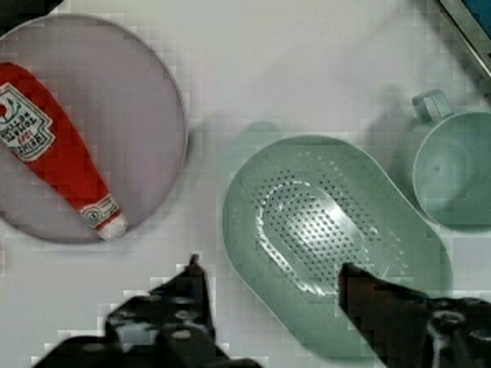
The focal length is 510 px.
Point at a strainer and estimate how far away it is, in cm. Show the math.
Location: (332, 240)
Opposite edges: (264, 301), (393, 185)
Size in the image = sqrt((393 - 264)**2 + (301 - 185)**2) = 173 px
True size ~ 17.2 cm
Distance from the camera = focal length * true size / size in the image = 510 * 17.2 / 173 = 50.7 cm
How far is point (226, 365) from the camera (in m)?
0.091
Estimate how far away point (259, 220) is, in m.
0.543
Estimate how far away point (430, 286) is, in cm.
49.9
